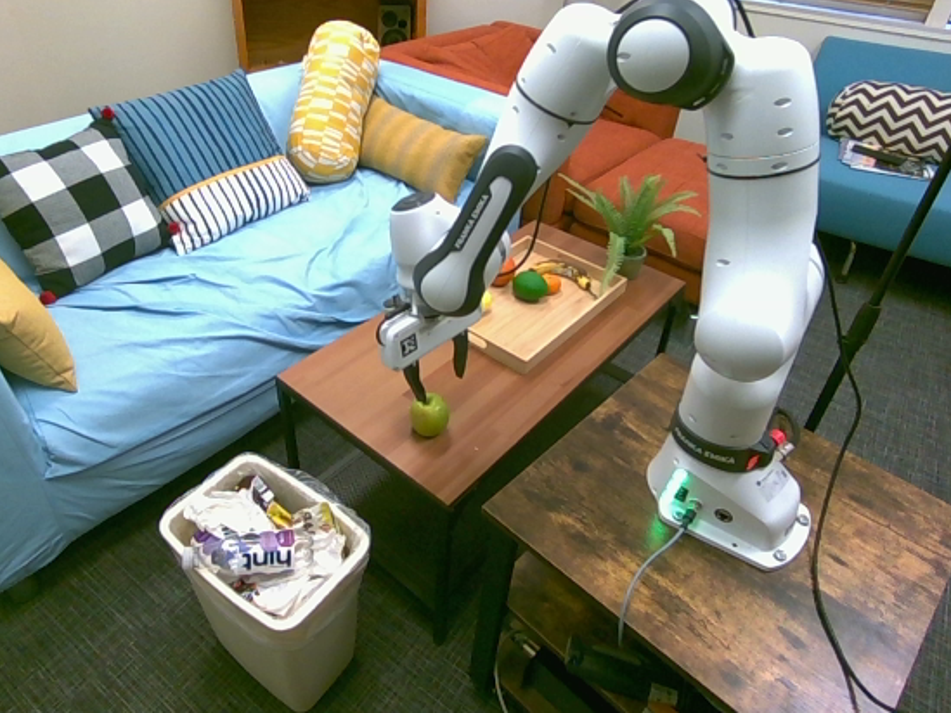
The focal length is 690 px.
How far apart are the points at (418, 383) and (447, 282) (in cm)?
27.6
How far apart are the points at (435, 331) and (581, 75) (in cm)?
47.4
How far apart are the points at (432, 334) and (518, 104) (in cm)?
41.2
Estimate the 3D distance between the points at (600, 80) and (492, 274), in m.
0.290
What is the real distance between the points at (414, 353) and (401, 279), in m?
0.123
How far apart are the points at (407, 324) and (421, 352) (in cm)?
6.3
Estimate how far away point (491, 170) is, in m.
0.829
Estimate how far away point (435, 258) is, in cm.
90.3
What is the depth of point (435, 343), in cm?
110.8
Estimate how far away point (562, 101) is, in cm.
78.6
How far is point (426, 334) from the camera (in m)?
1.089
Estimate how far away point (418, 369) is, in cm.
111.2
